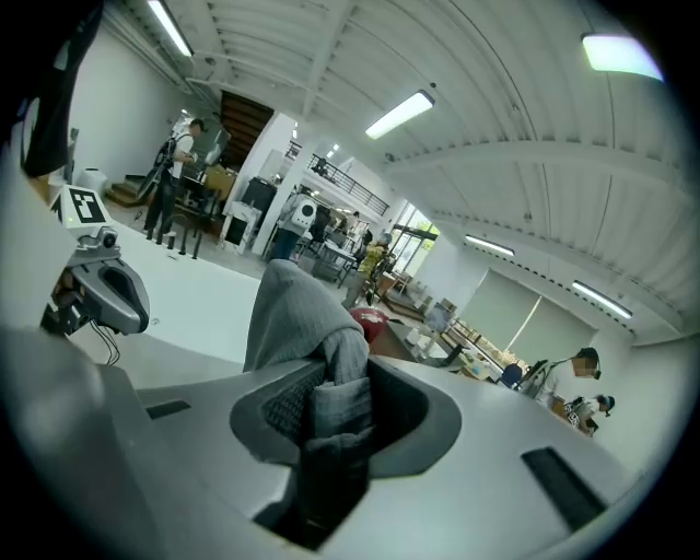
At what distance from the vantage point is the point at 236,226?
231.7cm

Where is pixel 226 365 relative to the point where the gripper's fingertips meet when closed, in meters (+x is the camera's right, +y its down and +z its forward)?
(-0.470, 0.304, 0.400)

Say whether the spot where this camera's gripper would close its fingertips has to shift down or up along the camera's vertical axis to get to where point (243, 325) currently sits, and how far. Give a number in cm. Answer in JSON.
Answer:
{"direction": "down", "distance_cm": 20.0}

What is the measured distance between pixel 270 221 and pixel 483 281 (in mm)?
5933

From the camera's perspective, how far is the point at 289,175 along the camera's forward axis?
2.66m

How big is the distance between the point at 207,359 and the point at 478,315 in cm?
577.6

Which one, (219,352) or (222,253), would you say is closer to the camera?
(219,352)

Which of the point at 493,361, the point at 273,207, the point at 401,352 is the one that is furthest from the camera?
the point at 493,361

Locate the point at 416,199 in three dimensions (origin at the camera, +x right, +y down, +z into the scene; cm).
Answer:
(164.6, -184.4, 368.8)

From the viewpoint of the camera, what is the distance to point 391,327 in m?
1.19

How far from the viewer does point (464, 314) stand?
4.47 m

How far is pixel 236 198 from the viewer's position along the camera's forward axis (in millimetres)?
2838

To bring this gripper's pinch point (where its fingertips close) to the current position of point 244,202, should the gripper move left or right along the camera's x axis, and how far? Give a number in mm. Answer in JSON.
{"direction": "left", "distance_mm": 2084}

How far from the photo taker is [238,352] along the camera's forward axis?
564 mm

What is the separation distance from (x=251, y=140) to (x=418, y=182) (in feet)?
13.32

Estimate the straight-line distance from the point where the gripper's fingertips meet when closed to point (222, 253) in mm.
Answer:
3003

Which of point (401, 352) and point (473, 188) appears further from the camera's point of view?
point (473, 188)

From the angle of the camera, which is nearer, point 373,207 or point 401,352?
point 401,352

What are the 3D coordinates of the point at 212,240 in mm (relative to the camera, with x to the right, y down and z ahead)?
(-2420, -611, 2401)

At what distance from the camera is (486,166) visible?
154.7 cm

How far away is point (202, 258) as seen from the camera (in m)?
1.87

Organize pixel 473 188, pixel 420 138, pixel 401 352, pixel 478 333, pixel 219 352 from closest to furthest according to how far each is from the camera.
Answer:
pixel 219 352, pixel 401 352, pixel 420 138, pixel 473 188, pixel 478 333

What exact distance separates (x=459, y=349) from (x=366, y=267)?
72.28 inches

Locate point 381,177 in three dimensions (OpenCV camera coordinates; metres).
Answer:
(0.693, -2.100, 3.241)

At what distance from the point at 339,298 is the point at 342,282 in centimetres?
50.0

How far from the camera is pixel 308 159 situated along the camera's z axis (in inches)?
104.25

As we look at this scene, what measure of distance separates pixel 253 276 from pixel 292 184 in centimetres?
180.9
